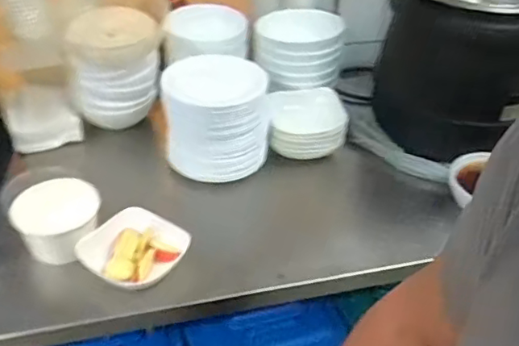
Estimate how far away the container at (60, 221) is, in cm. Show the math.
Opposite edges: (7, 215), (98, 215)
True span: about 15.4 cm
Span in pixels = 98 - 7 = 91 px
Focal length: about 580 px
Depth = focal length * true span / span in pixels = 580 * 15.4 / 91 = 98.2 cm
